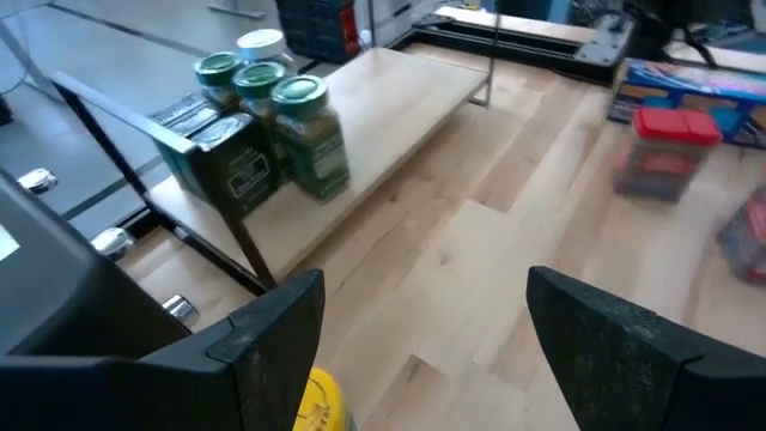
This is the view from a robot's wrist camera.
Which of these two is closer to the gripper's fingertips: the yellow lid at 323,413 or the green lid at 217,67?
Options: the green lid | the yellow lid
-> the yellow lid
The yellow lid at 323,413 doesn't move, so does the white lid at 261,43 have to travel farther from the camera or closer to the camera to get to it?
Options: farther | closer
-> closer
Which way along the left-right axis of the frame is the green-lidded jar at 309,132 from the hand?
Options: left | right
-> left
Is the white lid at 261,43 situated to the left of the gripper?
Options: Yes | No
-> Yes
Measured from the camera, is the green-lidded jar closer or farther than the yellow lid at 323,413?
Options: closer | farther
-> farther
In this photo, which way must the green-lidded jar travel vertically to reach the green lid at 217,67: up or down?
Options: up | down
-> up
